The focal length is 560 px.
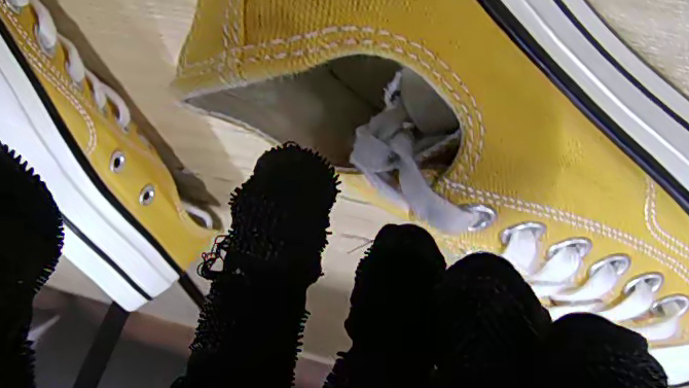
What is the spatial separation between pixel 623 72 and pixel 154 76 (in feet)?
0.542

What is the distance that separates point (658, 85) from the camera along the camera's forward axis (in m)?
0.159

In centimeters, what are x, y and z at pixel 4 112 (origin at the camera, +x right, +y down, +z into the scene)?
(-10.3, -2.5, 16.4)

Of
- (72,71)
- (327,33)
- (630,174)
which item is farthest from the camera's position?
(72,71)

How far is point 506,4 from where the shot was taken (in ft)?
0.387

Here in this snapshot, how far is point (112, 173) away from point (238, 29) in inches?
4.94

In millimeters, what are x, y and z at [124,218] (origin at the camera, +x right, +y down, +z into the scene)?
(-91, 10, 227)

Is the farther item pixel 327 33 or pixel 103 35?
pixel 103 35

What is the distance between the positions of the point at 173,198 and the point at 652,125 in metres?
0.189

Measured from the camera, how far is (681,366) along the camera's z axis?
20.9 centimetres

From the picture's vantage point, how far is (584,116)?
0.135 meters

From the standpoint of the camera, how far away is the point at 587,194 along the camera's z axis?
144mm

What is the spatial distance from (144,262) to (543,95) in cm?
18.8

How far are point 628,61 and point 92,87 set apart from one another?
0.590 feet

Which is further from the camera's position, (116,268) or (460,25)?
(116,268)

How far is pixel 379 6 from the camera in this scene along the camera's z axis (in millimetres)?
108

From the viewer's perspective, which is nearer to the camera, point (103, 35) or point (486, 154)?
point (486, 154)

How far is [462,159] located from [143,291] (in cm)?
18.9

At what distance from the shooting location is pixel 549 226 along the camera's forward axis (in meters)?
0.148

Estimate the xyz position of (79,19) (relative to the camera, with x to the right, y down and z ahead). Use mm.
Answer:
(-98, -64, 203)

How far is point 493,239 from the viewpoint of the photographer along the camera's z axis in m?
0.149

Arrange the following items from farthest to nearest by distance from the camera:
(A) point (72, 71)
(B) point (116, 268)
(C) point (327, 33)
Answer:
(B) point (116, 268) > (A) point (72, 71) > (C) point (327, 33)

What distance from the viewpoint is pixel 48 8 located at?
0.201 m
